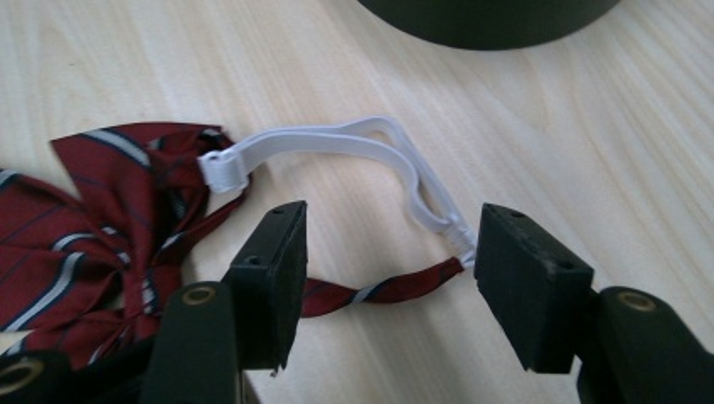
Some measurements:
camera to the spot at (x=22, y=61) distance pls
Give it in inches. 6.4
Length of the straight line joining the spot at (x=22, y=61) and the thin twisted red strap at pixel (x=379, y=292) in inches? 7.3
between the spot at (x=389, y=32) and the thin twisted red strap at pixel (x=379, y=292) which is further from camera spot at (x=389, y=32)
Between the spot at (x=645, y=140) and the spot at (x=253, y=164), how far is it in inches? 6.0
